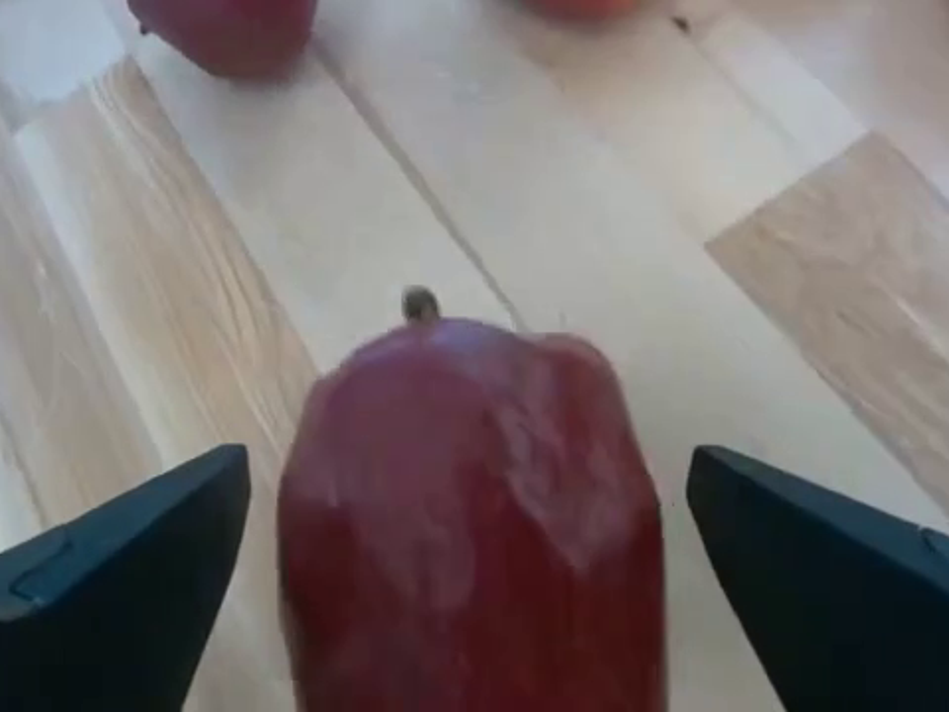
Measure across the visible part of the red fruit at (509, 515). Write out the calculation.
Physical size: about 6.0 cm
Opposite edges: (279, 515), (659, 515)
Size in pixels = 659 - 279 = 380 px
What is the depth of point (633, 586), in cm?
9.5
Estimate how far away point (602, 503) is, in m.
0.095
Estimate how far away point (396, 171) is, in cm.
16.2
